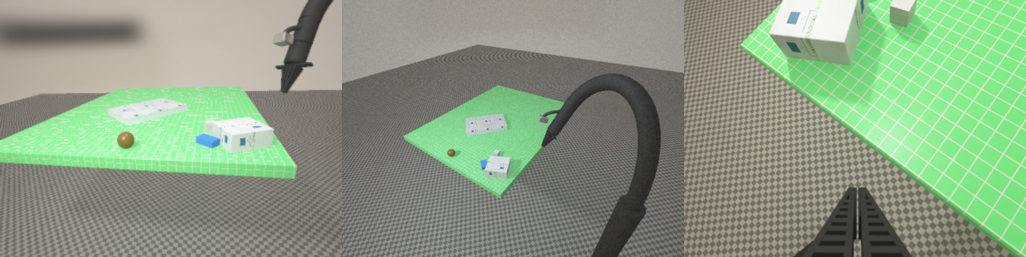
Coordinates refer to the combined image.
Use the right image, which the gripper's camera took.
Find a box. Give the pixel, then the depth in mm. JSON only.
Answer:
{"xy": [820, 29], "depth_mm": 210}

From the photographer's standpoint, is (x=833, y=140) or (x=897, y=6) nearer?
(x=897, y=6)

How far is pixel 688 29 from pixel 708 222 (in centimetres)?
134.0

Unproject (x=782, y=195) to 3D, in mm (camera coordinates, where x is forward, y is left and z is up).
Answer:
(947, 362, -333)

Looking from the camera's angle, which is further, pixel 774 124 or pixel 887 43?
pixel 774 124

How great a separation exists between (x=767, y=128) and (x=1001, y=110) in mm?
1076

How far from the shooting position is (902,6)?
225 mm

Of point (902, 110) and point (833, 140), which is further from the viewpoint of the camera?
point (833, 140)

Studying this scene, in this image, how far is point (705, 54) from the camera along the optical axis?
1.285 metres

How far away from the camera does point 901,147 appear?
20.3 centimetres

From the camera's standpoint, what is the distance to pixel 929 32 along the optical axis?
0.237 metres

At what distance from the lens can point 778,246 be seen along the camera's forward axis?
884 mm

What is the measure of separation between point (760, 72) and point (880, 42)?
114.7cm

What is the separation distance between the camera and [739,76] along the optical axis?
1192 millimetres

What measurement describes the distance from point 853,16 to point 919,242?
35.21 inches

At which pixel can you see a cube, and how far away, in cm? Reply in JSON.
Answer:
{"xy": [902, 12], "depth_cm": 22.6}

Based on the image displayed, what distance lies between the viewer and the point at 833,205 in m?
0.900

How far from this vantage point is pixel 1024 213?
0.563 ft

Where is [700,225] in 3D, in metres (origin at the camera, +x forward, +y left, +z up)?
(0.963, 0.778, -0.490)
